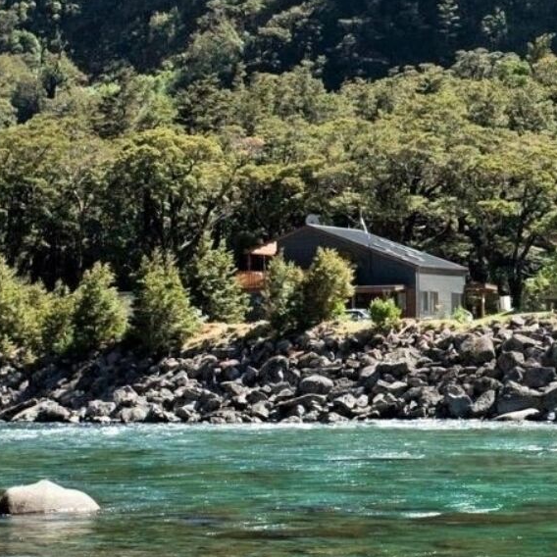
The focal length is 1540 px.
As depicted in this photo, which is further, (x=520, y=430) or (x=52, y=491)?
(x=520, y=430)

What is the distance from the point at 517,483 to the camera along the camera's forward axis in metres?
33.3

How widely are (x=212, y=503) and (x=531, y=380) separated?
118 feet

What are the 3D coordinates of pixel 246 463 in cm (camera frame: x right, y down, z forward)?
(-86, 501, 4149)

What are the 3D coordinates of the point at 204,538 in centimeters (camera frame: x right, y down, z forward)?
(-117, 412, 2422)

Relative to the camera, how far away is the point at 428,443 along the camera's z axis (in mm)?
48161

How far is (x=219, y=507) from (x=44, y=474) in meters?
11.3

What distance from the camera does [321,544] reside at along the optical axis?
922 inches

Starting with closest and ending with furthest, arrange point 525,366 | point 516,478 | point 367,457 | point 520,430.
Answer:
point 516,478 → point 367,457 → point 520,430 → point 525,366

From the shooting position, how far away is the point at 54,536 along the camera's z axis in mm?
24612

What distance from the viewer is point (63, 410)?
73.2 metres

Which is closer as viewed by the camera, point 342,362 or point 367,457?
point 367,457

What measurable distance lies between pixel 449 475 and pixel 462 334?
113 ft

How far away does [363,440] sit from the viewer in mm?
50517

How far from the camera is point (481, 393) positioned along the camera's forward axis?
64472mm

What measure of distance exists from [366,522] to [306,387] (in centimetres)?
4227

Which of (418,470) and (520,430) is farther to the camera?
(520,430)

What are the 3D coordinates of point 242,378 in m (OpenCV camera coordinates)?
(-1.69, 4.70, 72.38)

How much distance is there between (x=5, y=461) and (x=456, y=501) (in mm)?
18719

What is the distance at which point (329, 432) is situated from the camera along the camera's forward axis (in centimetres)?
5627

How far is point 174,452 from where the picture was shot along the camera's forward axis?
4681 centimetres

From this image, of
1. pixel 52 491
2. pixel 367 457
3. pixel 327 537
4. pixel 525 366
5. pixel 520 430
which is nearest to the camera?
pixel 327 537

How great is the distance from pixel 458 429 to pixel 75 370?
28.6m
